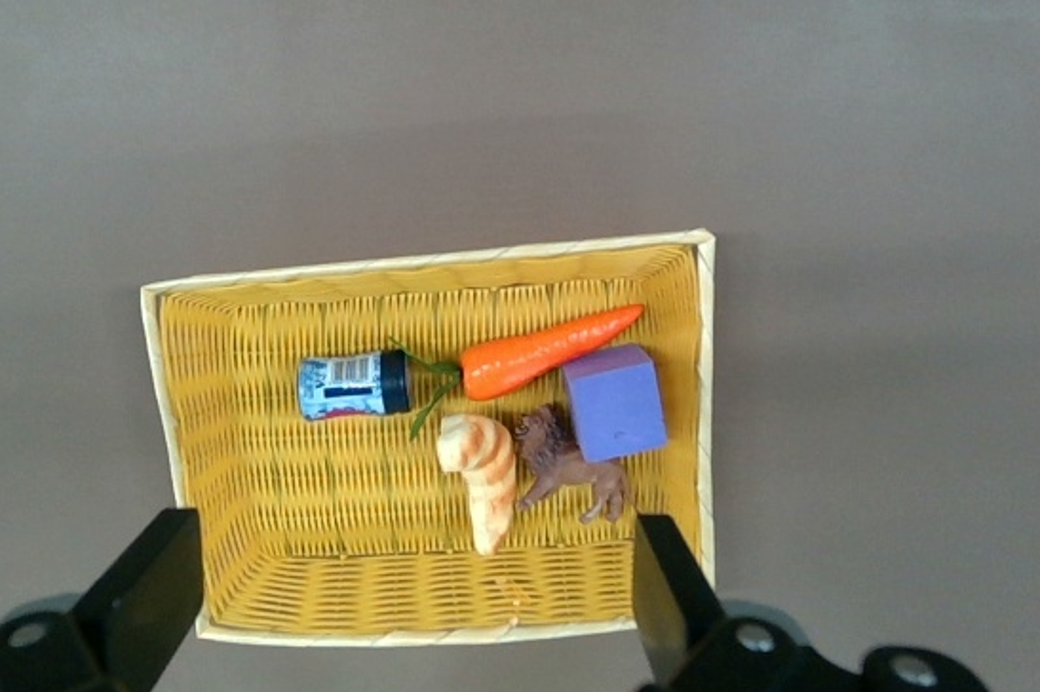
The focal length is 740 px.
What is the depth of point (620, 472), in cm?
55.1
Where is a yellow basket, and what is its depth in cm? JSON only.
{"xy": [337, 525], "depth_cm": 58.9}
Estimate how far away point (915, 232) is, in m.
0.54
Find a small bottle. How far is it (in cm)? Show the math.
Location: (365, 383)
Endpoints: (300, 391), (408, 381)
Span in the image = √((408 - 300)² + (391 - 381)²) = 108 px
Physical span ≈ 7.7 cm
Depth = focal length × physical span / span in the image = 740 × 7.7 / 108 = 52.8 cm
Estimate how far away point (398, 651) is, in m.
0.60
